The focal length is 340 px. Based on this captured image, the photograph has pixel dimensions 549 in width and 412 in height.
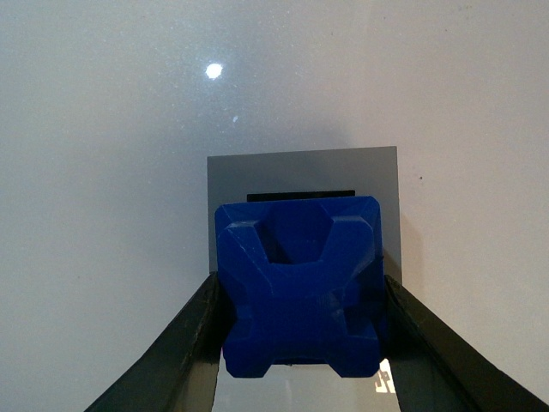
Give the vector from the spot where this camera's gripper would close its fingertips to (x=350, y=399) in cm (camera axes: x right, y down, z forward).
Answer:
(4.1, 10.0, 11.8)

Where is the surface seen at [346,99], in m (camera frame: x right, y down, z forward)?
(0.048, -0.073, 0.228)

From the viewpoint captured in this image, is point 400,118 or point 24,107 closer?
point 400,118

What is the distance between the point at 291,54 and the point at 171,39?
0.088 meters

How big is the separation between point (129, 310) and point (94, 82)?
0.169m

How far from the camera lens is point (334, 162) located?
0.483 ft

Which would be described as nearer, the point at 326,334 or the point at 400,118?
the point at 326,334

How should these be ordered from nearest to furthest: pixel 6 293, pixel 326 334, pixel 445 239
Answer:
pixel 326 334 → pixel 445 239 → pixel 6 293

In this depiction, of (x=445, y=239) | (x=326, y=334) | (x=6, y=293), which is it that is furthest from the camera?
(x=6, y=293)

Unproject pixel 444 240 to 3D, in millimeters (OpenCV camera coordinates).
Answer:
(108, 20, 216)

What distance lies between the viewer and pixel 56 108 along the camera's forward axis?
0.254 metres

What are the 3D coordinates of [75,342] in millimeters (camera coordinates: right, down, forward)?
(-143, 95, 244)

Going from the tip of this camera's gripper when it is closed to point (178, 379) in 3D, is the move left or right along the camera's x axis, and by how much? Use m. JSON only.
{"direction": "left", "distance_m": 0.025}

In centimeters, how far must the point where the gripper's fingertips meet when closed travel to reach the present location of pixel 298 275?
2.2

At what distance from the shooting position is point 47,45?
0.846 ft

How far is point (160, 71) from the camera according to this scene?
0.246 m

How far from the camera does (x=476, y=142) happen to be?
8.52 inches

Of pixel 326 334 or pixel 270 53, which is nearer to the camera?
pixel 326 334

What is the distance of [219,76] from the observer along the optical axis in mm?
240

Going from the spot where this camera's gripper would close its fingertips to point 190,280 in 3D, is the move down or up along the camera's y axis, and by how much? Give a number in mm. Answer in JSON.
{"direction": "down", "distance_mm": 26}

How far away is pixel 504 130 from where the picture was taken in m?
0.215

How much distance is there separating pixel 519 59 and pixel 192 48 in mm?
217

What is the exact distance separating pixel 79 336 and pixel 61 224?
82 millimetres

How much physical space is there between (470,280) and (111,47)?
0.976 feet

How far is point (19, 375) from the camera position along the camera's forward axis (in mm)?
248

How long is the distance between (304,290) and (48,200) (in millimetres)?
248

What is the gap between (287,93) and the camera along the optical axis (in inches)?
9.17
